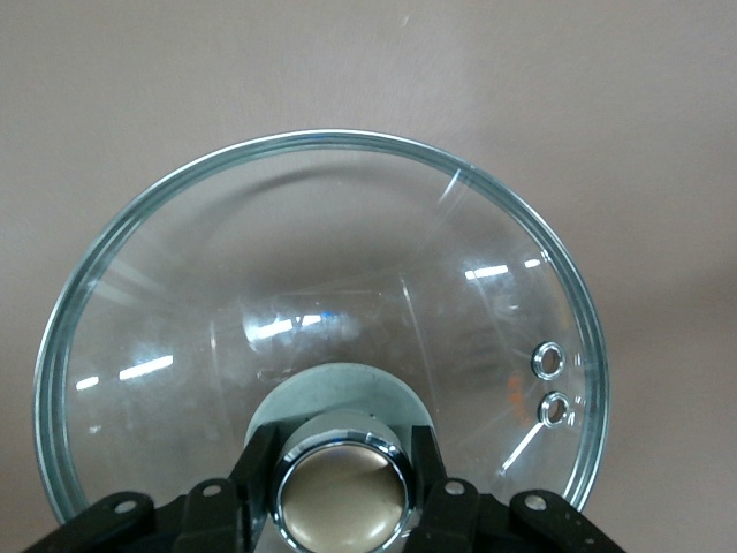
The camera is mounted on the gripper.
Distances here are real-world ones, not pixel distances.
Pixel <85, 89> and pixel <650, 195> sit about 11.7 inches from each other.
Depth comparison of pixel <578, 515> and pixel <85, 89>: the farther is pixel <85, 89>.
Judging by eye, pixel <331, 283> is 8.8 inches from the camera.
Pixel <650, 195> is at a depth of 9.5 inches.
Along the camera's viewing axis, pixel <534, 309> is 8.6 inches out.
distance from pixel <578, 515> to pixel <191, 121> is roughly 8.9 inches
